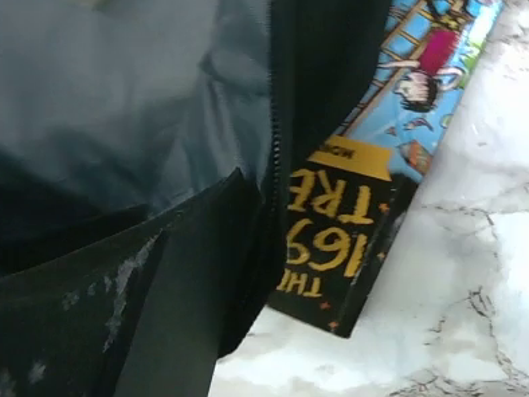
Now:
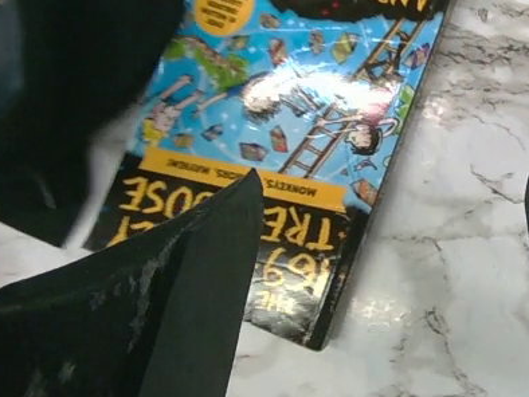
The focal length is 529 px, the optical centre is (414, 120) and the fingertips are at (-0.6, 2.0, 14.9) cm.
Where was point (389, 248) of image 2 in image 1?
[432, 220]
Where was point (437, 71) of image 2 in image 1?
[504, 10]
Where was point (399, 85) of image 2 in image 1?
[468, 26]
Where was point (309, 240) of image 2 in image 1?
[342, 212]
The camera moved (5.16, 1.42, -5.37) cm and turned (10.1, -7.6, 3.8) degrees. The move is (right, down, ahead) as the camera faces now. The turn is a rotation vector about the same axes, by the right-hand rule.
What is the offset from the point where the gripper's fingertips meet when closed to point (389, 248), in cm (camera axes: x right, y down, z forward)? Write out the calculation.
Same point in image 1: (432, 220)
Lens distortion: small
Without the rotation = (432, 220) rotated by (-10.1, 7.6, -3.8) degrees = (516, 319)
Parallax in x = 516 − 389 = 127 px
Pixels from centre = 516 − 414 = 102 px
Depth = (focal length × move right − pixels from centre × move ahead) ÷ parallax = (529 × 5.16 − 102 × (-5.37)) ÷ 127 = (2729.64 − (-547.74)) ÷ 127 = 3277.38 ÷ 127 = 25.8 cm
Right of the camera = (x − centre x) × depth ÷ focal length = (389 − 414) × 25.8 ÷ 529 = -1.2 cm
Down from the camera = (y − centre y) × depth ÷ focal length = (248 − 120) × 25.8 ÷ 529 = 6.2 cm
Offset = (right, down, depth) − fingertips = (-1.2, 6.2, 25.8) − (-0.6, 2.0, 14.9) = (-0.6, 4.2, 10.9) cm
Between the fingers? no
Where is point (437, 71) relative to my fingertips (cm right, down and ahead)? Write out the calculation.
Same point in image 1: (504, 10)
Lens distortion: small
Without the rotation = (504, 10) rotated by (-10.1, 7.6, -3.8) degrees = (571, 95)
Parallax in x = 571 − 437 = 134 px
Pixels from centre = 571 − 414 = 157 px
Depth = (focal length × move right − pixels from centre × move ahead) ÷ parallax = (529 × 5.16 − 157 × (-5.37)) ÷ 134 = (2729.64 − (-843.09)) ÷ 134 = 3572.73 ÷ 134 = 26.7 cm
Right of the camera = (x − centre x) × depth ÷ focal length = (437 − 414) × 26.7 ÷ 529 = 1.2 cm
Down from the camera = (y − centre y) × depth ÷ focal length = (71 − 120) × 26.7 ÷ 529 = -2.5 cm
Offset = (right, down, depth) − fingertips = (1.2, -2.5, 26.7) − (-0.6, 2.0, 14.9) = (1.8, -4.5, 11.8) cm
Between the fingers? no
